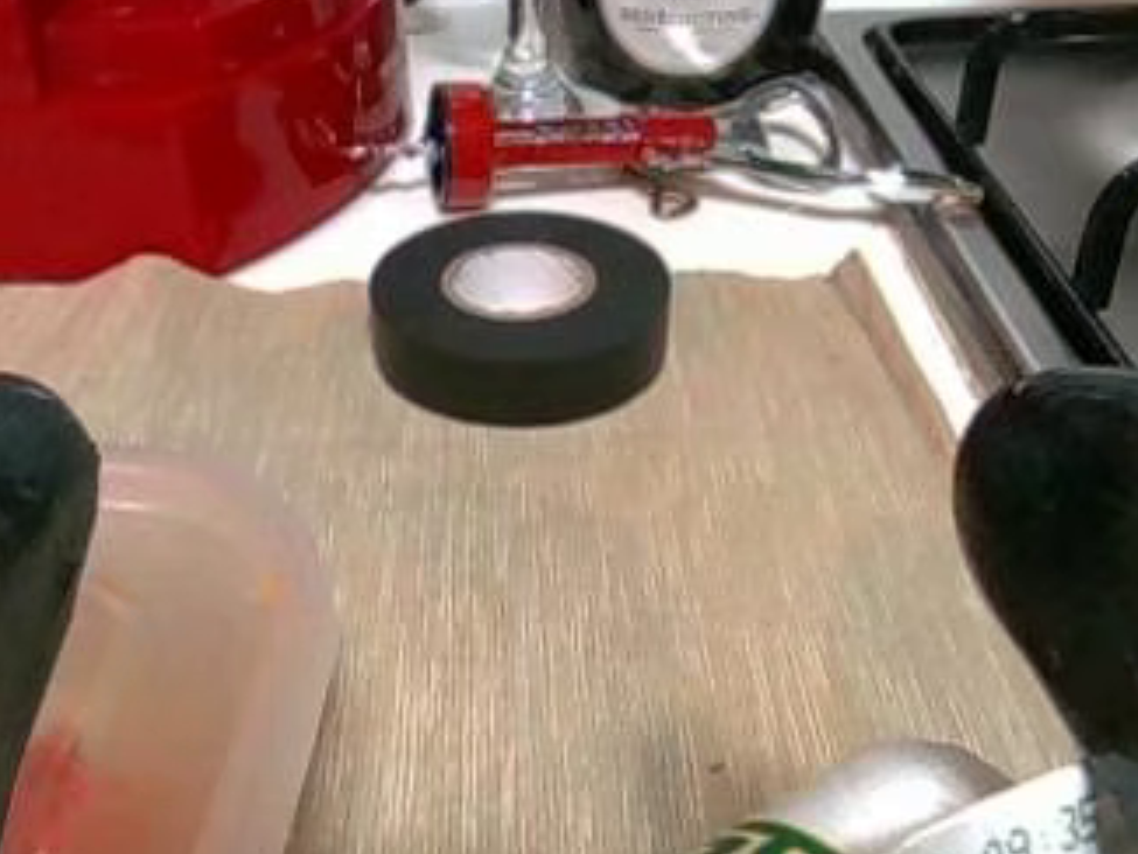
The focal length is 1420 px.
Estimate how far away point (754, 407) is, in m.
0.310
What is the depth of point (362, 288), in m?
0.369
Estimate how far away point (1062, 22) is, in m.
0.454
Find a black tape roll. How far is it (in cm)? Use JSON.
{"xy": [505, 316], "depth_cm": 32.8}
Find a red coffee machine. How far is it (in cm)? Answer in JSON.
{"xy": [15, 47], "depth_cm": 35.0}
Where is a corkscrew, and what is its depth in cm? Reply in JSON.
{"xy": [768, 134], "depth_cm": 42.0}
